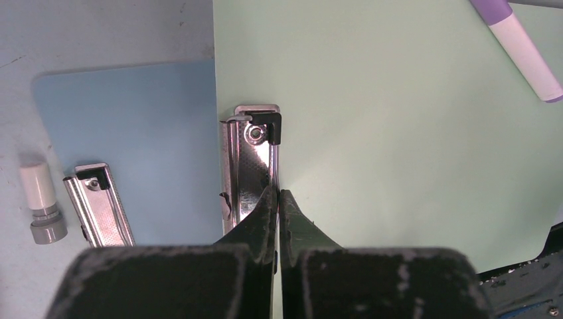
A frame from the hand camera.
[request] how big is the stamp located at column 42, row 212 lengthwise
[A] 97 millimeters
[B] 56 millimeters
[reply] B
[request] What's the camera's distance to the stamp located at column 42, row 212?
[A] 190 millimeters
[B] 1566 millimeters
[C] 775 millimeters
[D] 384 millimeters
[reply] A
